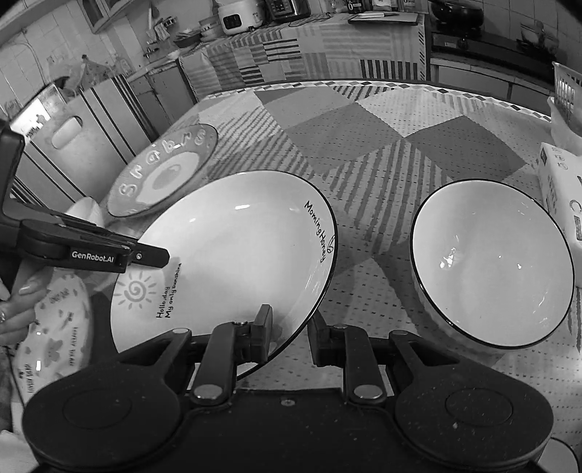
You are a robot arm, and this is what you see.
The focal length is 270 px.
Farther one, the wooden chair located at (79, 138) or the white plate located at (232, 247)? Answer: the wooden chair
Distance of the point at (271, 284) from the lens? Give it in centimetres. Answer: roughly 18 cm
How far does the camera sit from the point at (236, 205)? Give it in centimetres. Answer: roughly 23 cm
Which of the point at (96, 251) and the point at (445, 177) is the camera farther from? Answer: the point at (445, 177)
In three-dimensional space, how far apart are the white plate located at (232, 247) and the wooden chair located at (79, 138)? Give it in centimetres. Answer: roughly 61 cm
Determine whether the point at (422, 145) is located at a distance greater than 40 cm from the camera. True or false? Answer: false
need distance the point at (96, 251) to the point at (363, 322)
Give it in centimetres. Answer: roughly 19 cm
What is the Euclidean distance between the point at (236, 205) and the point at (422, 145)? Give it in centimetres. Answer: roughly 22 cm
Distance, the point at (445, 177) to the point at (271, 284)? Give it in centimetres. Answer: roughly 21 cm
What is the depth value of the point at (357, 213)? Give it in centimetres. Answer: roughly 24 cm
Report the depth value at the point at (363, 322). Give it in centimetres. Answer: roughly 18 cm
